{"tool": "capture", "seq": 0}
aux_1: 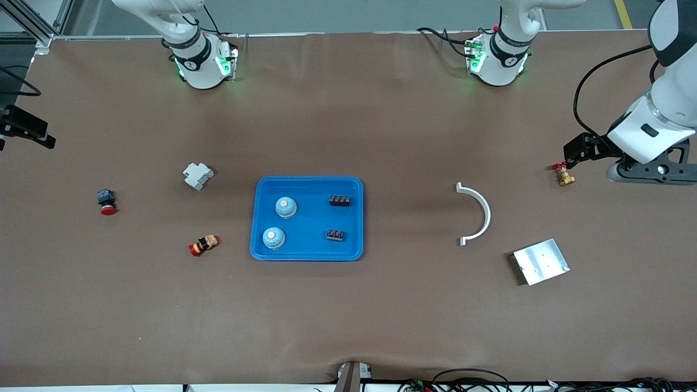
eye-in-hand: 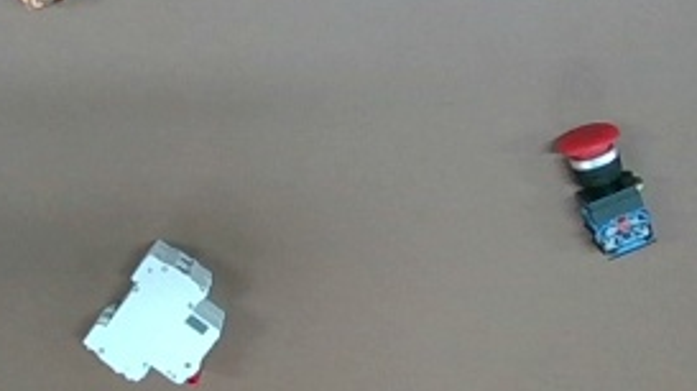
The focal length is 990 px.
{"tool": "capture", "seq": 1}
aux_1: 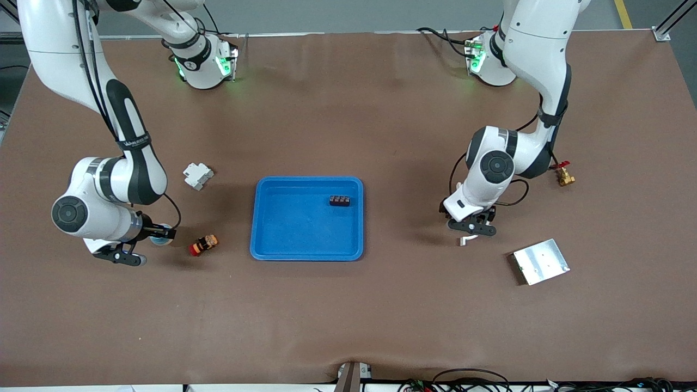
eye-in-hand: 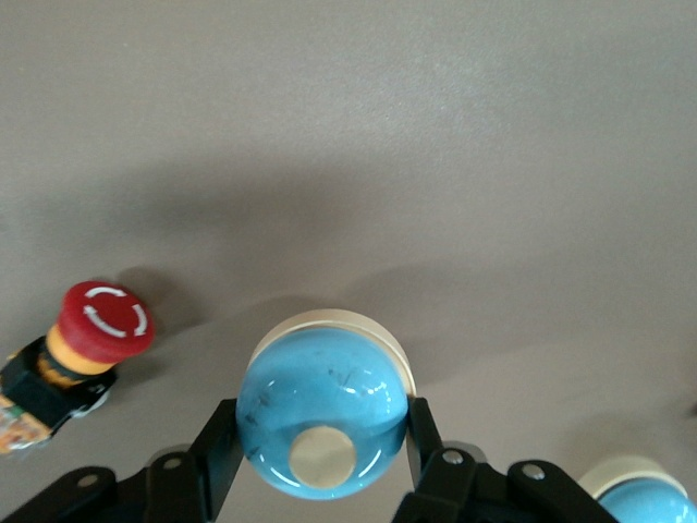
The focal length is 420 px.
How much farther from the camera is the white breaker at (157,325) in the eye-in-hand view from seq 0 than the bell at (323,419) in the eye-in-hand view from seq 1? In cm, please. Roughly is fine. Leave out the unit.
49

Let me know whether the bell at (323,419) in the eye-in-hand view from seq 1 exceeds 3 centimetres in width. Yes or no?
Yes.

